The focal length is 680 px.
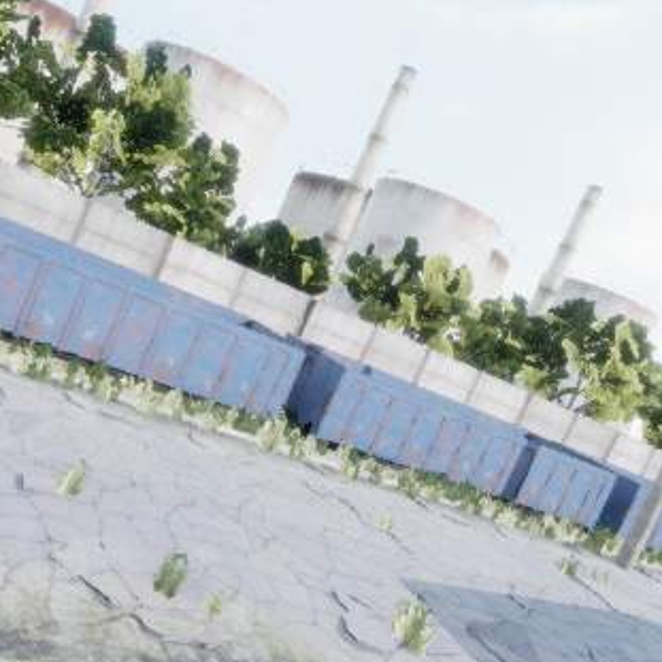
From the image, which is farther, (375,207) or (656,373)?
(375,207)

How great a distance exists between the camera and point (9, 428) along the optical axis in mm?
10019

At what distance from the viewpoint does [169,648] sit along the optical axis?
6465 mm

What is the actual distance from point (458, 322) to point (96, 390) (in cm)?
2063

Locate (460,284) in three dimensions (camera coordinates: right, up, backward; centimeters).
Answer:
(568, 205, -3069)

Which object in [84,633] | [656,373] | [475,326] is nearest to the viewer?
[84,633]

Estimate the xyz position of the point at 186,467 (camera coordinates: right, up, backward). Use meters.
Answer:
(-2.61, -2.44, -11.99)

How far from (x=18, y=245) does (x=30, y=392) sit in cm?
419

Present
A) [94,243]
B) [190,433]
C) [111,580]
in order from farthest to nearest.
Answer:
[94,243]
[190,433]
[111,580]

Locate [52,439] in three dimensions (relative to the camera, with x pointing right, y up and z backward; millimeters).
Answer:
(-4331, -1687, -10272)

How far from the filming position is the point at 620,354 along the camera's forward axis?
36.9 meters

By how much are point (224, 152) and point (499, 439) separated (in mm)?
17895

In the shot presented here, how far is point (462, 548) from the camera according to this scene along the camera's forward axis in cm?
1501

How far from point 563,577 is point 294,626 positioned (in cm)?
1049

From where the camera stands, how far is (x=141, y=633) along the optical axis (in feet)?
21.3

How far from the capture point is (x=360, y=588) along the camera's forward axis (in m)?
10.1

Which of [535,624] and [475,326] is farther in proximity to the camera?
[475,326]

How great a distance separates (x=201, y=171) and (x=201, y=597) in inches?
816

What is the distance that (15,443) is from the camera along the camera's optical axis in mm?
9598

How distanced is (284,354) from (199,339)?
7.73ft

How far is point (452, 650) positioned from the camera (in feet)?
30.4

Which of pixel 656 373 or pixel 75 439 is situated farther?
pixel 656 373

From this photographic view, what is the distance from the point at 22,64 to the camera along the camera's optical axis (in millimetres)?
22522
